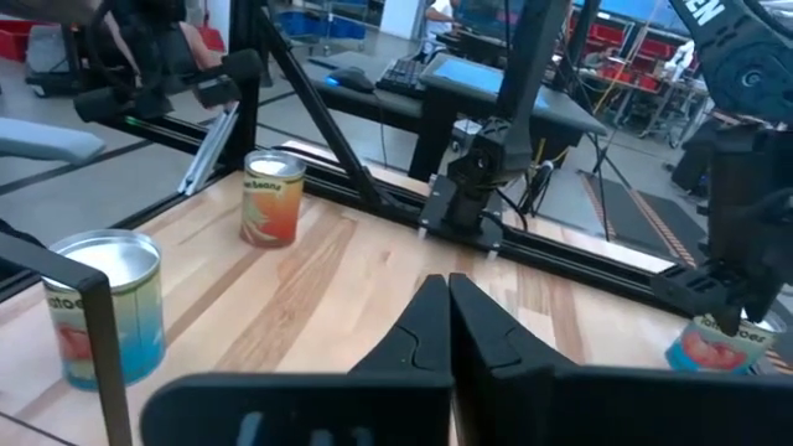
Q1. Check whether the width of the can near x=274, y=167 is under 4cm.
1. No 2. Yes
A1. 1. No

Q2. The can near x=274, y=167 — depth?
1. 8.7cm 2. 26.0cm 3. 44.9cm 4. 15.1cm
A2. 3. 44.9cm

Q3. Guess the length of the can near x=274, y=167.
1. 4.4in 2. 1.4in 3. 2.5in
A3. 1. 4.4in

